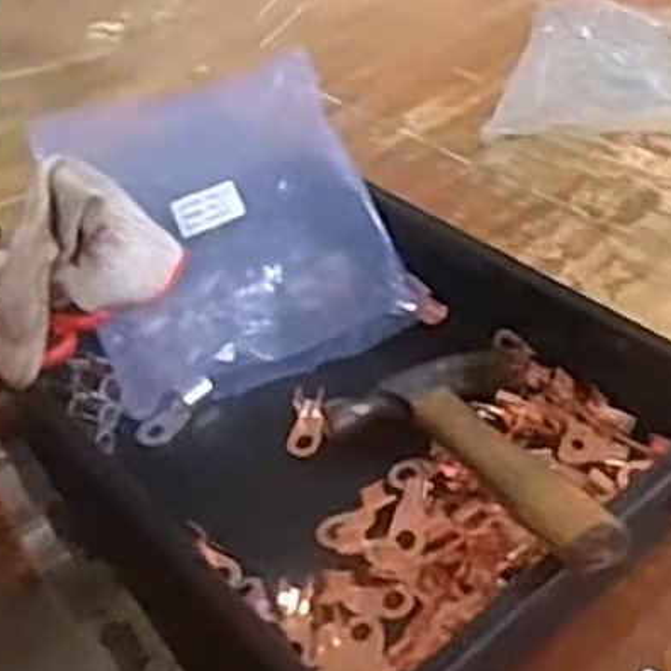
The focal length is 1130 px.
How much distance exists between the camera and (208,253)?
67.1 centimetres

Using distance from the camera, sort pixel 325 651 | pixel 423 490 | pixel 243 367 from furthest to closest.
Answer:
1. pixel 243 367
2. pixel 423 490
3. pixel 325 651

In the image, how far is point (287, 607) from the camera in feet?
1.713

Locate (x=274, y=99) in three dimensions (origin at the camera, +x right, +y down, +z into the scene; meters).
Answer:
(-0.039, -0.150, 0.710)

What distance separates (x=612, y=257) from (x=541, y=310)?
6.9 cm

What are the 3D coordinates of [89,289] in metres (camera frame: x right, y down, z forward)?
(-0.131, -0.026, 0.616)

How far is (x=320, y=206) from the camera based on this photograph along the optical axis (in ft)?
2.185

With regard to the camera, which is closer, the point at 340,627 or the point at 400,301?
the point at 340,627

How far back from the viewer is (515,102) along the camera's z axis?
79.9cm

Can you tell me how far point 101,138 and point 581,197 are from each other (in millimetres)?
317

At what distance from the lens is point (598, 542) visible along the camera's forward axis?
43.0cm

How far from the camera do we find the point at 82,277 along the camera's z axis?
2.008ft

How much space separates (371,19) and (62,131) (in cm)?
38.1

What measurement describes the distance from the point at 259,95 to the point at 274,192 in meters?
0.085

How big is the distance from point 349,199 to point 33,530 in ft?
0.856

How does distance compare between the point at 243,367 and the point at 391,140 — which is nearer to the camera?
the point at 243,367

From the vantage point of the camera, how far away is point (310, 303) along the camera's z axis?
0.698 m

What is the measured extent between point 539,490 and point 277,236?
0.868ft

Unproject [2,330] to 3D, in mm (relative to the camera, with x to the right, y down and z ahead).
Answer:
(-166, -4, 581)

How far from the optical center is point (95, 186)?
0.598 meters

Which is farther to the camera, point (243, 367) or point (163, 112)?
point (163, 112)

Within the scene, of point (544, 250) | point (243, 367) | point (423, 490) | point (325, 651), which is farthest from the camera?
point (544, 250)

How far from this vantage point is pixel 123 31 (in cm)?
106.0
